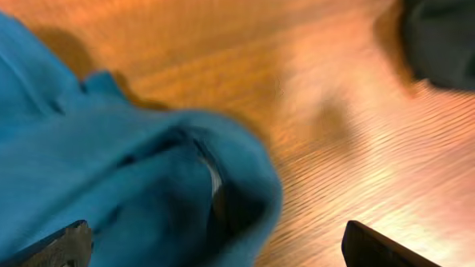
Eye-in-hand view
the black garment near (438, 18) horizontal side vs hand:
right
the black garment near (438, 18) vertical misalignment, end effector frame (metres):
0.07 up
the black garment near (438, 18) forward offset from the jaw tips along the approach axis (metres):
0.15
